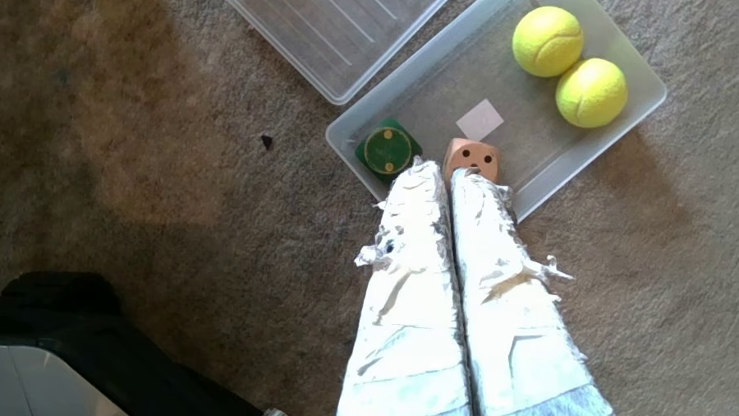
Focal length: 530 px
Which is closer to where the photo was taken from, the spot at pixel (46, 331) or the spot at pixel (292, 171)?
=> The spot at pixel (46, 331)
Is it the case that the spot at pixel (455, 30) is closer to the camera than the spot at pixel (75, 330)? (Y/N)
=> N
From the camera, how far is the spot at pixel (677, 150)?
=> 551 millimetres
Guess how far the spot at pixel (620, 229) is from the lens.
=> 557 millimetres
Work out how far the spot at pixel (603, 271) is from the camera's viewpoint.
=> 560 millimetres
